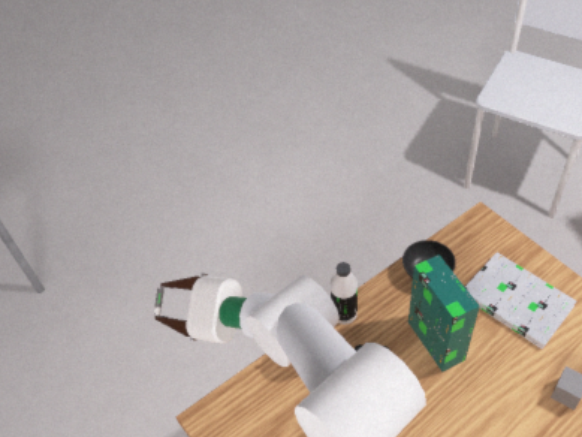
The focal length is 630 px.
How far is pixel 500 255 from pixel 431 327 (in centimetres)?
33.5

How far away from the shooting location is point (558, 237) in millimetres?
2410

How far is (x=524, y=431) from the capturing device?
1.216 meters

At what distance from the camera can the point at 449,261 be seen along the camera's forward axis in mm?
1492

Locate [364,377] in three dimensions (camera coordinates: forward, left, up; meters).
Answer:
(0.594, -0.071, -0.153)

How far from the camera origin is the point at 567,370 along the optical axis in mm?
1237

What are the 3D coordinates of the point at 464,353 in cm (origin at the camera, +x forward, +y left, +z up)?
(130.8, -37.4, -29.5)

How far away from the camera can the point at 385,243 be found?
8.091ft

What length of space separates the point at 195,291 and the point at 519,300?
2.601ft

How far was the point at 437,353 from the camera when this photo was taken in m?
1.310

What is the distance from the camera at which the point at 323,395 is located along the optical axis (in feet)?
1.945

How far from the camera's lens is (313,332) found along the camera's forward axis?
0.751 m

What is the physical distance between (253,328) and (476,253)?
0.821 metres

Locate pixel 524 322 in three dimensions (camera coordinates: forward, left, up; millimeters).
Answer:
(1361, -532, -239)

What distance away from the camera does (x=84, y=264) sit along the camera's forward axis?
99.27 inches
